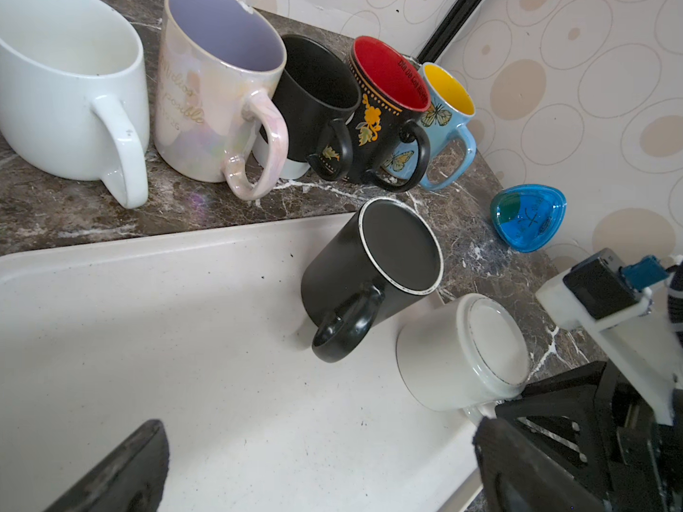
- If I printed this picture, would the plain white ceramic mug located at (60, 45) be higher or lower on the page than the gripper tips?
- Higher
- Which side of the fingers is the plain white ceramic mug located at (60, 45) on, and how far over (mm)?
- 182mm left
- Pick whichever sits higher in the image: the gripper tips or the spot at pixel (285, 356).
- The spot at pixel (285, 356)
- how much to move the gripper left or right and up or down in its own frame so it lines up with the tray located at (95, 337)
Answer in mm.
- 143mm left / 46mm down
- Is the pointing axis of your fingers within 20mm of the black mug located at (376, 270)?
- No
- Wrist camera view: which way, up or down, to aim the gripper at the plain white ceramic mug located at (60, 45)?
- Up
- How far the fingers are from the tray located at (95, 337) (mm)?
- 181mm
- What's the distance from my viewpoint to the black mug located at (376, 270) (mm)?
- 218mm
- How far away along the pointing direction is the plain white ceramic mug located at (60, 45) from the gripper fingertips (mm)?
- 207mm
